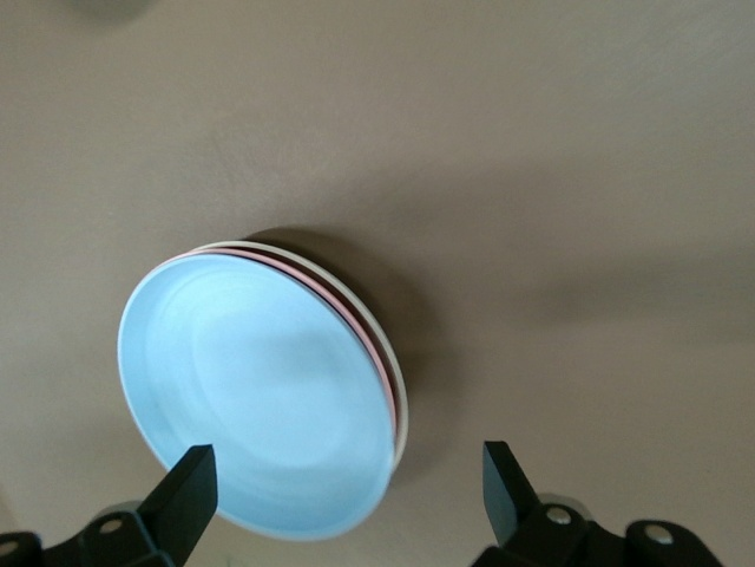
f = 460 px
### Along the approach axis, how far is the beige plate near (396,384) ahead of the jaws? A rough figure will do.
About 0.10 m

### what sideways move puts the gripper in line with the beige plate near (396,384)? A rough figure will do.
0.02 m right

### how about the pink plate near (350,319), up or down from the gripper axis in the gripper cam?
Up

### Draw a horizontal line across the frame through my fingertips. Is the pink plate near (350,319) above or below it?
Above

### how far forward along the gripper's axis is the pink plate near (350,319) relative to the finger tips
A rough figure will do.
About 0.08 m

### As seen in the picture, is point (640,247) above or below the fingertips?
Above

